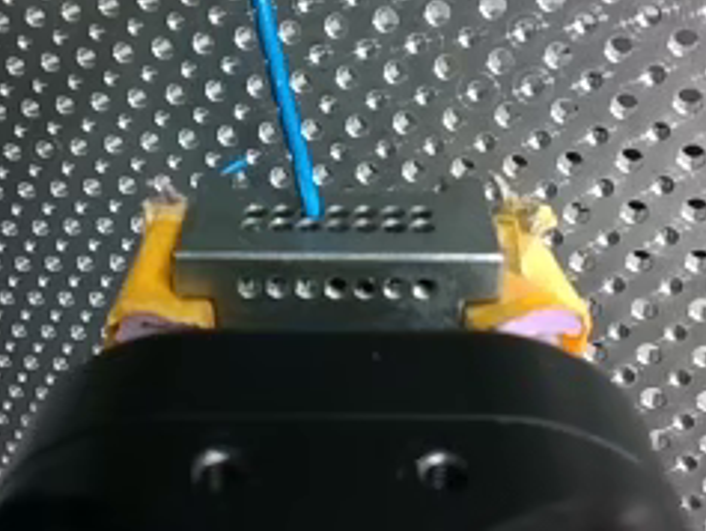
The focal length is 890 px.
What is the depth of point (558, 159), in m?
0.33
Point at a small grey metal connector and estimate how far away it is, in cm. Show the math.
Position in the image: (335, 234)
Edge pixels: (177, 249), (499, 260)
Apparent size = √((499 − 177)² + (260 − 249)²) = 322 px
Real size ≈ 4.0 cm
Distance from the camera = focal length × real size ÷ apparent size = 890 × 4.0 ÷ 322 = 11.1 cm
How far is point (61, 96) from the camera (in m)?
0.40
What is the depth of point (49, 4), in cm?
38.2
